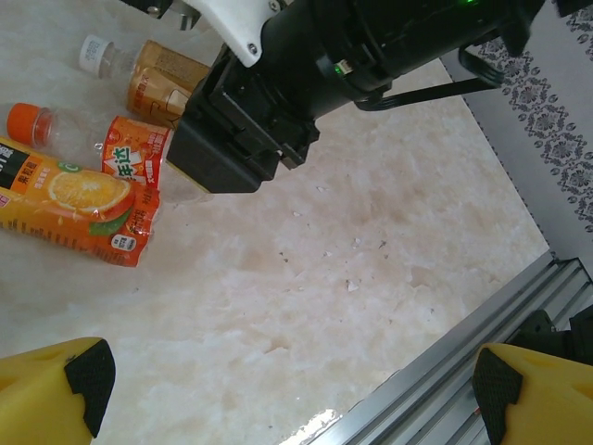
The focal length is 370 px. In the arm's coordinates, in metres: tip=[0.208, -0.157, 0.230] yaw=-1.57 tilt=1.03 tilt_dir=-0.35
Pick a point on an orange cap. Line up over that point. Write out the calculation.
Orange cap: at (23, 115)
Spot straight below the gripper: (143, 392)
Offset right in the image ≈ -0.124 m
Offset up in the image ≈ 0.178 m
Image right, in the arm's axes = (cos(yaw), sin(yaw)) = (cos(-1.57), sin(-1.57)) = (0.001, -1.000)
Image up, in the arm's axes = (-sin(yaw), cos(yaw)) = (1.000, 0.001)
Move = offset right × image right + offset up × image up = -0.124 × (0.001, -1.000) + 0.178 × (1.000, 0.001) = (0.178, 0.124) m
New position = tip + move = (0.208, -0.157) + (0.178, 0.124) = (0.386, -0.033) m
Length of the move = √(0.178² + 0.124²) = 0.217 m
Lined up to begin with (within 0.02 m)? 0.217 ≥ 0.02, so no
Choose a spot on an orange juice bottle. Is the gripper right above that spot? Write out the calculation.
Orange juice bottle: at (75, 208)
Spot straight below the gripper: (143, 392)
Offset right in the image ≈ -0.072 m
Offset up in the image ≈ 0.103 m
Image right, in the arm's axes = (cos(yaw), sin(yaw)) = (cos(-1.57), sin(-1.57)) = (0.001, -1.000)
Image up, in the arm's axes = (-sin(yaw), cos(yaw)) = (1.000, 0.001)
Move = offset right × image right + offset up × image up = -0.072 × (0.001, -1.000) + 0.103 × (1.000, 0.001) = (0.103, 0.072) m
New position = tip + move = (0.208, -0.157) + (0.103, 0.072) = (0.311, -0.085) m
Length of the move = √(0.103² + 0.072²) = 0.126 m
Lined up (within 0.02 m)? 0.126 ≥ 0.02, so no
